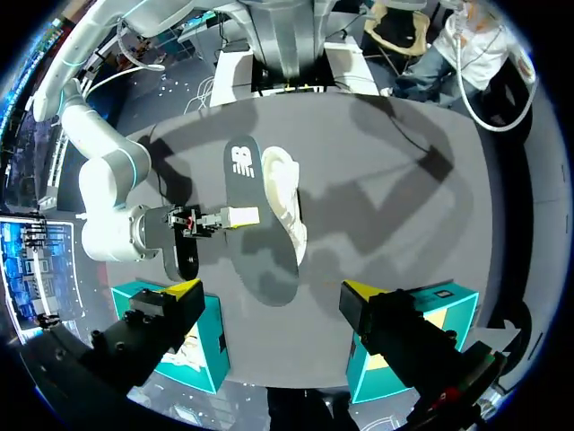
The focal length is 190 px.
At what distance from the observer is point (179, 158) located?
0.545 m

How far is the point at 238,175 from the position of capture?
275mm

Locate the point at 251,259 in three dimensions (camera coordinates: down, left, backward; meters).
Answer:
(0.060, 0.040, -0.254)

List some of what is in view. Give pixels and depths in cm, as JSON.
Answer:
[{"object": "insole", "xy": [243, 166], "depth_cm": 27.6}]

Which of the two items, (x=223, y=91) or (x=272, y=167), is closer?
(x=272, y=167)

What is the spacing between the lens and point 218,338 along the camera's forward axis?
447 millimetres

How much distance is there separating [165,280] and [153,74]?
2678 millimetres

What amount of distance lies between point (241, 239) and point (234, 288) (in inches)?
12.00

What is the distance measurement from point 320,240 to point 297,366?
0.418 meters

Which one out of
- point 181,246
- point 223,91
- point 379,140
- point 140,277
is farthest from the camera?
point 223,91

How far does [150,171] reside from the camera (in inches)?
22.08

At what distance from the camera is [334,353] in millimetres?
448

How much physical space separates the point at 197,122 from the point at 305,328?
72.7 cm

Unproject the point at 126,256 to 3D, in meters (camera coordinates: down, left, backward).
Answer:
(0.069, 0.259, -0.236)

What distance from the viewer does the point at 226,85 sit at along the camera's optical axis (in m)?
0.783

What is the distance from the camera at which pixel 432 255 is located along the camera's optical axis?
0.430 metres

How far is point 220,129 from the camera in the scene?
1.744 feet

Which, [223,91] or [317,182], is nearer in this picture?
[317,182]
